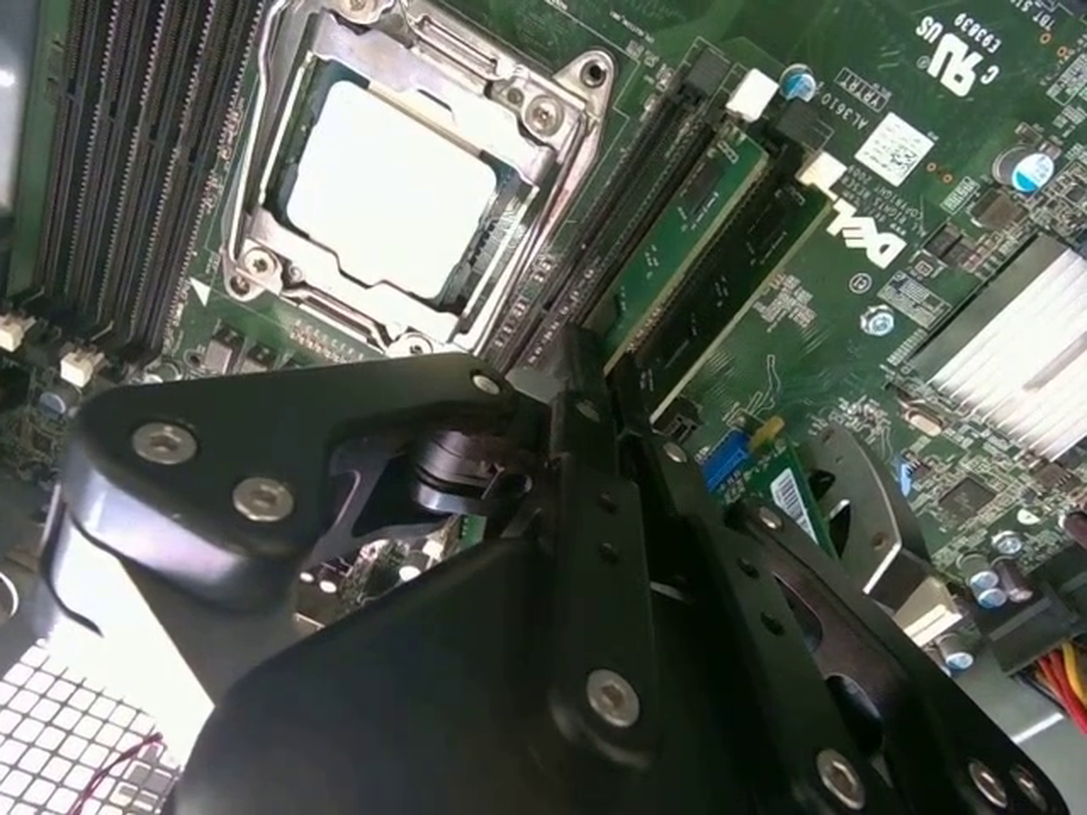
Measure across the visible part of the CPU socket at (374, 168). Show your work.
Physical size ~ 7.9 cm
Edge pixels: (246, 132), (560, 220)
Size in pixels = sqrt((560 - 246)**2 + (220 - 132)**2) = 326 px
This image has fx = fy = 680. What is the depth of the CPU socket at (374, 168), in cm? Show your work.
Depth = focal length * physical size / size in pixels = 680 * 7.9 / 326 = 16.5 cm
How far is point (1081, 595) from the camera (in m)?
0.190
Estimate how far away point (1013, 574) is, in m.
0.200
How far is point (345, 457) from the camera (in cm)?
9.3
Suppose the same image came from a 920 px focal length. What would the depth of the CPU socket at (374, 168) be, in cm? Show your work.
Depth = focal length * physical size / size in pixels = 920 * 7.9 / 326 = 22.3 cm
